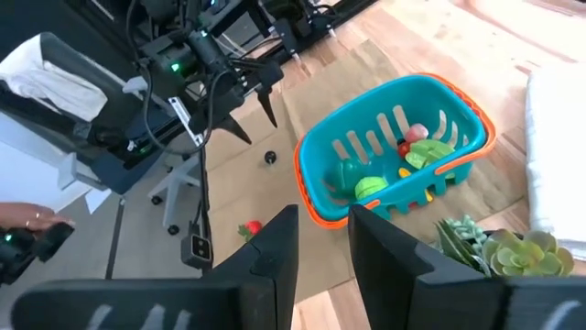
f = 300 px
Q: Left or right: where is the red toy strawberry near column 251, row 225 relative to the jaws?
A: Left
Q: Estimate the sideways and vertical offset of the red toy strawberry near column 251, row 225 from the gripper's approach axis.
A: Left: 0.093 m, then down: 0.221 m
